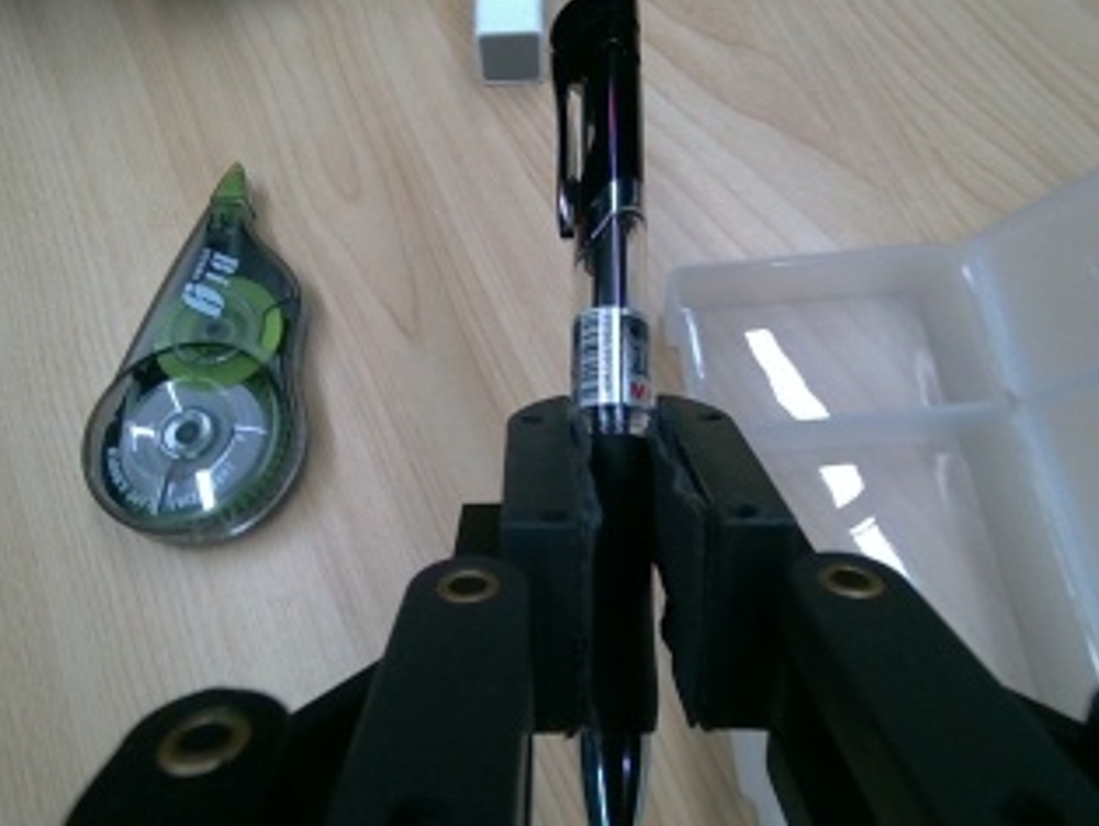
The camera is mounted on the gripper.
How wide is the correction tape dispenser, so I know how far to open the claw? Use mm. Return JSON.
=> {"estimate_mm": 46}
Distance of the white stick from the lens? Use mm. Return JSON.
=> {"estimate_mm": 210}
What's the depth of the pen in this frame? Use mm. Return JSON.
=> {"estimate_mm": 111}
